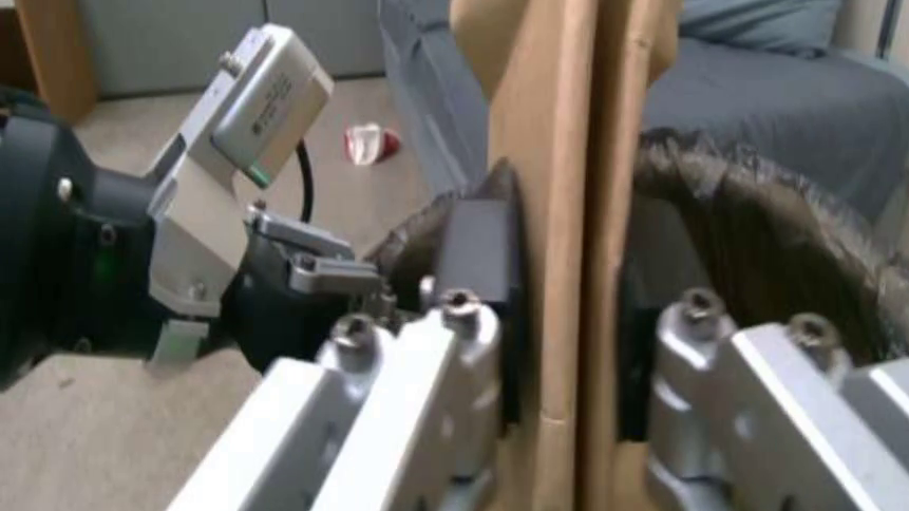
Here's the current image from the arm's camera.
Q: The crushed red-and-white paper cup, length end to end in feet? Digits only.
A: 0.5
